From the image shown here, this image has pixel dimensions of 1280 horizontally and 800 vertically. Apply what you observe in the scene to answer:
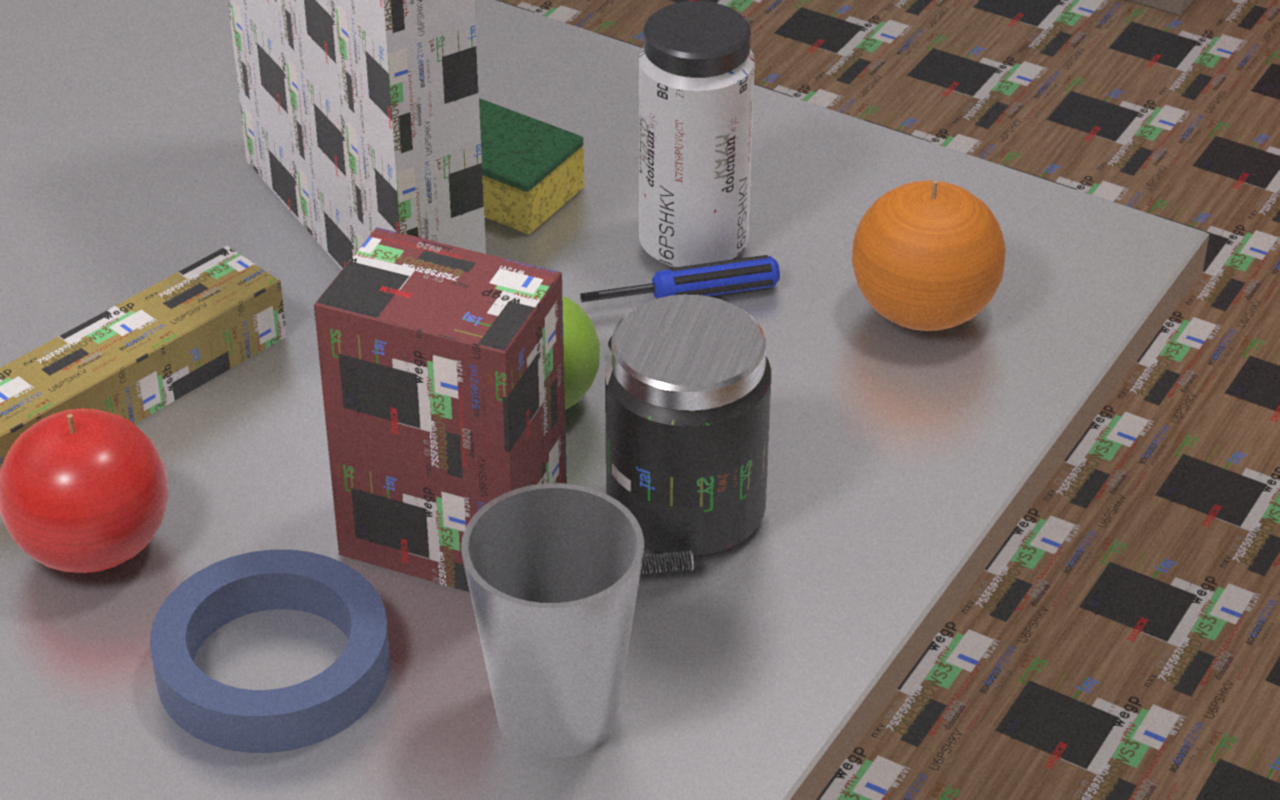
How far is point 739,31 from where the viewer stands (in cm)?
137.3

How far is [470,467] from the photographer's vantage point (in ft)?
3.926

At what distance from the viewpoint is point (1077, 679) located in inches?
91.13

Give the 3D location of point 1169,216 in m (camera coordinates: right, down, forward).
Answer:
(0.579, -0.201, 2.853)

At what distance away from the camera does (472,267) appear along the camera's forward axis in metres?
1.191

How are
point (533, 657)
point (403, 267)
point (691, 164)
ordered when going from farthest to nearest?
point (691, 164)
point (403, 267)
point (533, 657)

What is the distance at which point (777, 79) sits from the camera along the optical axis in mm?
3062

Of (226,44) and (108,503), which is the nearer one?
(108,503)

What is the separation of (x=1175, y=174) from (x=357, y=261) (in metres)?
1.877

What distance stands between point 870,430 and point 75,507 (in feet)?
1.327

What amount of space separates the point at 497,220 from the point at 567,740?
409mm

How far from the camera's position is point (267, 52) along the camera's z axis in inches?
56.31

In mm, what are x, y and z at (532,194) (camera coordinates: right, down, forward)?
(-60, -115, 1457)

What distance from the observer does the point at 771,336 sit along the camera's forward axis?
4.603ft

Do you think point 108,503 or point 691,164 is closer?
point 108,503

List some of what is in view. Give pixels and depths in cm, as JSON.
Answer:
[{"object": "screwdriver", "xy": [703, 280], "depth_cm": 141.7}, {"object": "jar", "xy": [695, 133], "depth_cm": 138.2}]

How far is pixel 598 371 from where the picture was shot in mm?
1380

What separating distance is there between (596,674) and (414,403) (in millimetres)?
153
